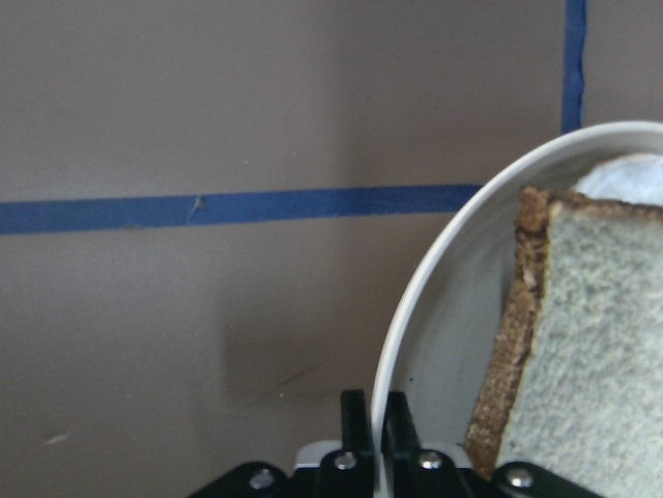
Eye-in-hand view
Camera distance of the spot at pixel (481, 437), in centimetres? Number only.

15.2

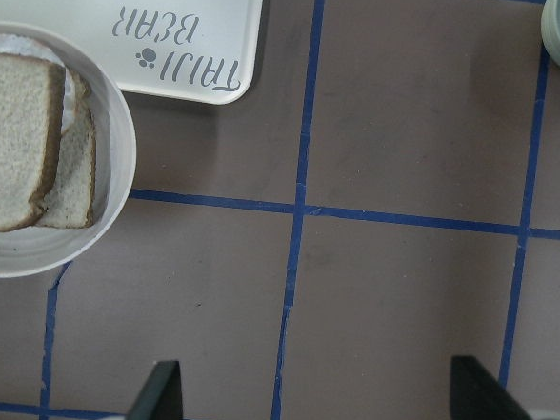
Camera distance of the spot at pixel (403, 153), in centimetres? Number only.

45.6

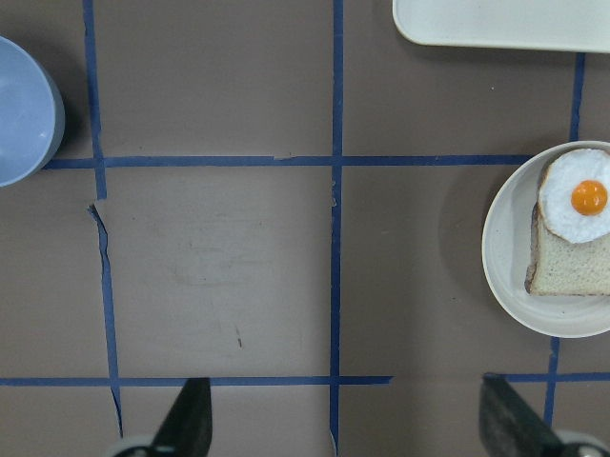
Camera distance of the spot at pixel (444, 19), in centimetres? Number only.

42.8

